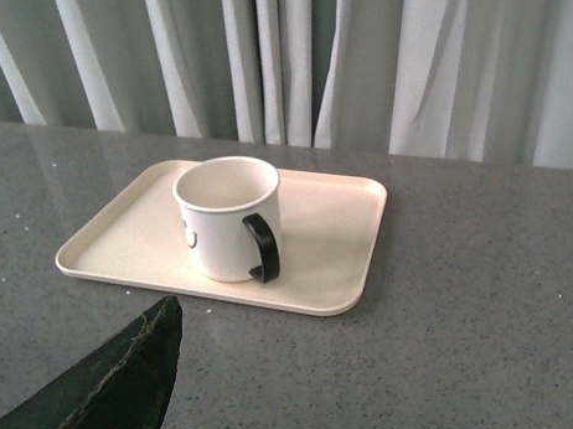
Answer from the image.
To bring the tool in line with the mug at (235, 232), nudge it left.
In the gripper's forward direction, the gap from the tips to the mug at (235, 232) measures 27 cm.
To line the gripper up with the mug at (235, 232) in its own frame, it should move 10 cm left and 16 cm down.
